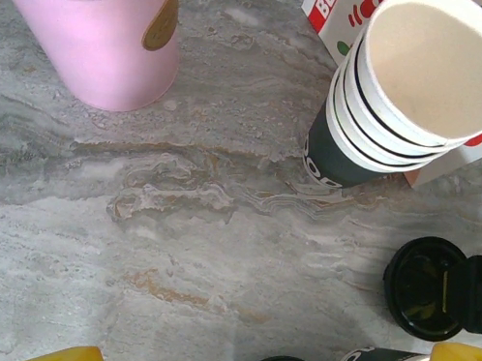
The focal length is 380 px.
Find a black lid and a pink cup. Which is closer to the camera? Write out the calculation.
Black lid: pixel (414, 271), depth ≈ 33.2 cm
Pink cup: pixel (109, 41), depth ≈ 23.5 cm
Comparison: 23.5 < 33.2
Closer: pink cup
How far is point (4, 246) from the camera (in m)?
0.30
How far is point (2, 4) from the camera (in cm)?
32.4
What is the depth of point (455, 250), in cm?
33.0
